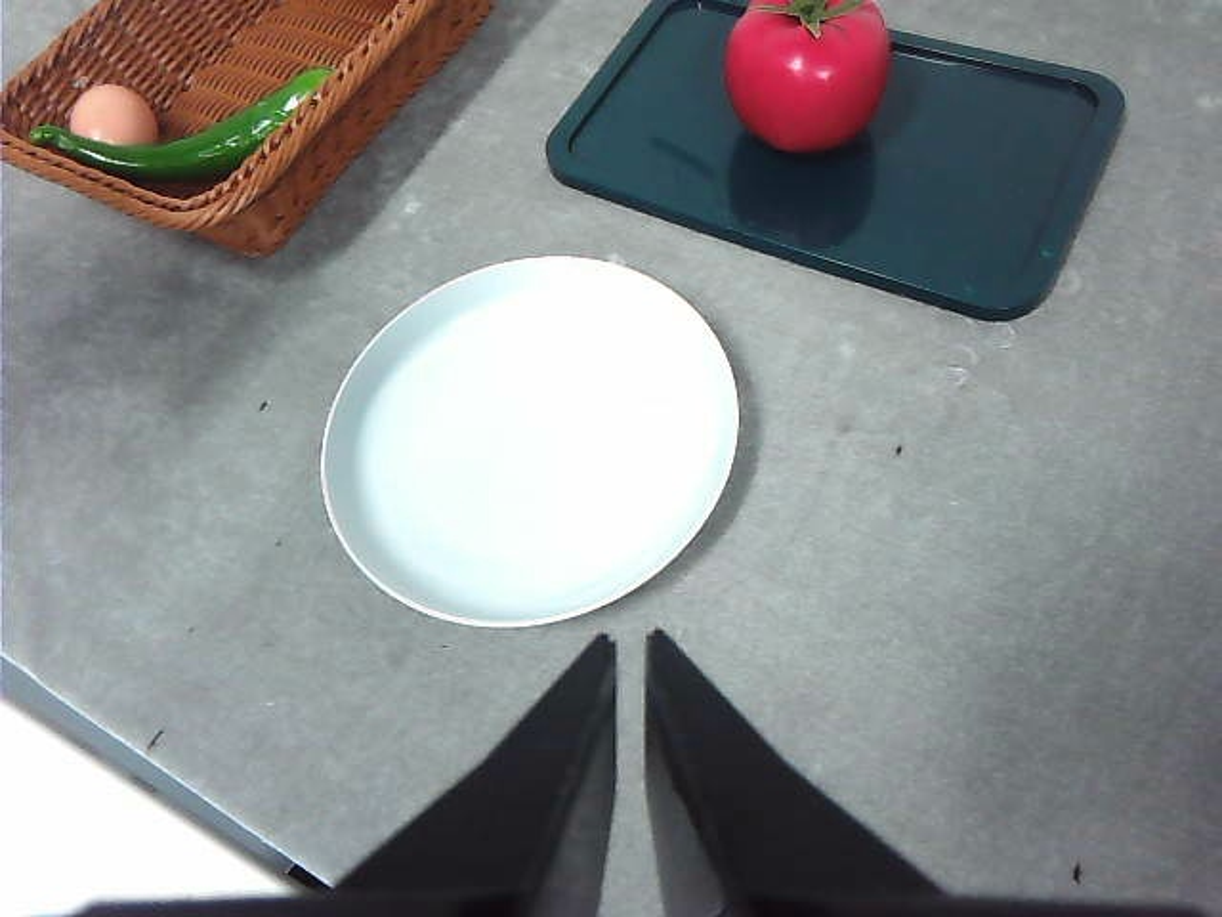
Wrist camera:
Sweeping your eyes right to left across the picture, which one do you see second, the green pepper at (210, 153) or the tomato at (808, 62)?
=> The green pepper.
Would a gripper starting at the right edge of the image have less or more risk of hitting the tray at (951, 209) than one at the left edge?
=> More.
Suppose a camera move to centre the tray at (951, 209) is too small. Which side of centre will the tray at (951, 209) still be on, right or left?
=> Right.
